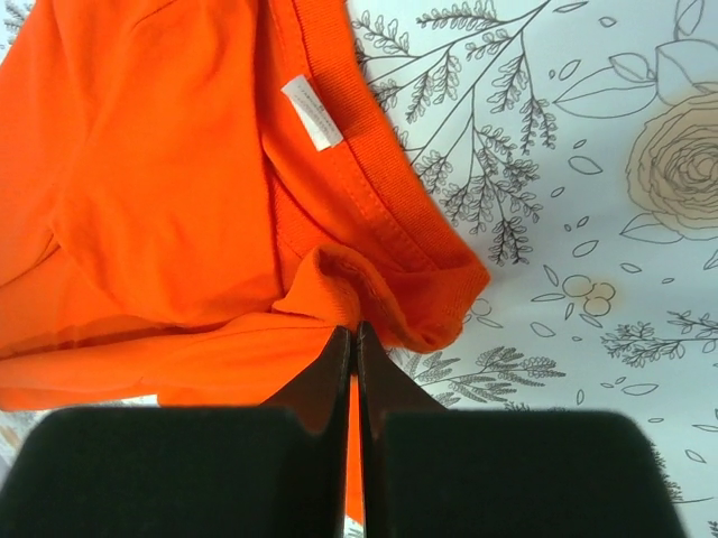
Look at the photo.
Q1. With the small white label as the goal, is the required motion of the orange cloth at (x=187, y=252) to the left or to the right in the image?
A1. Right

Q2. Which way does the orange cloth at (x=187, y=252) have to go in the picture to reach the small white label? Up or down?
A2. Up

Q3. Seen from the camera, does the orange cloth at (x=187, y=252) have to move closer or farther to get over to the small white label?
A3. Closer

